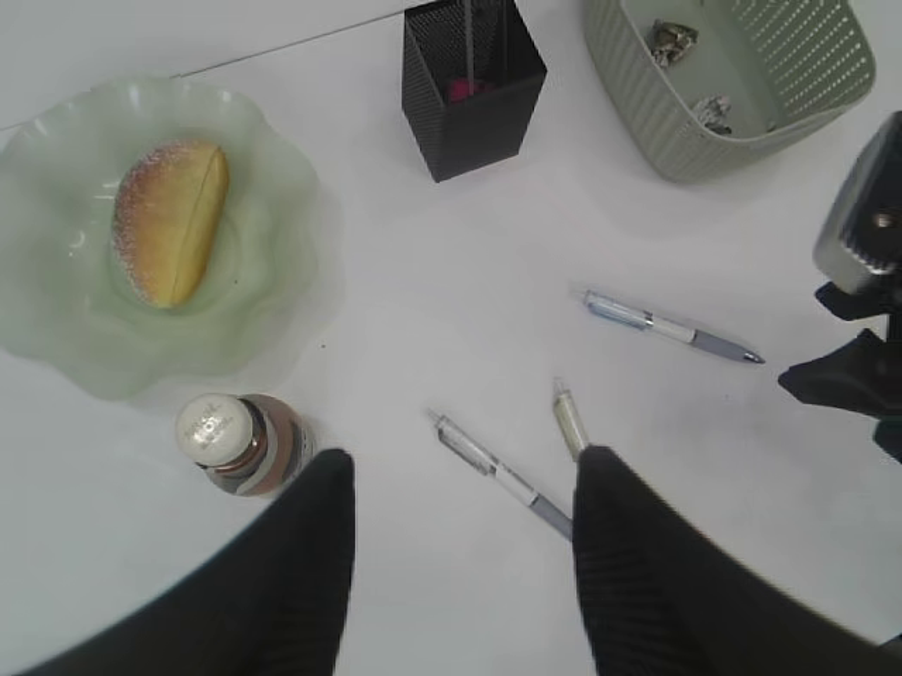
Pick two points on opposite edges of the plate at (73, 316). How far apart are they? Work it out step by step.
Real size ≈ 20.6 cm
Opposite edges: (158, 79), (158, 379)
Size in the image = 379 − 79 = 300 px
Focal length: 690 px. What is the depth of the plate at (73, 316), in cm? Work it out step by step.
Distance from the camera = focal length × real size / size in the image = 690 × 20.6 / 300 = 47.4 cm
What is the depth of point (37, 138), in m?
0.464
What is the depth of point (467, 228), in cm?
52.6
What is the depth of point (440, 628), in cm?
44.9
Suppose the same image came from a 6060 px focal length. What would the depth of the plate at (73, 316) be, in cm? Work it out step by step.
Distance from the camera = focal length × real size / size in the image = 6060 × 20.6 / 300 = 416.1 cm
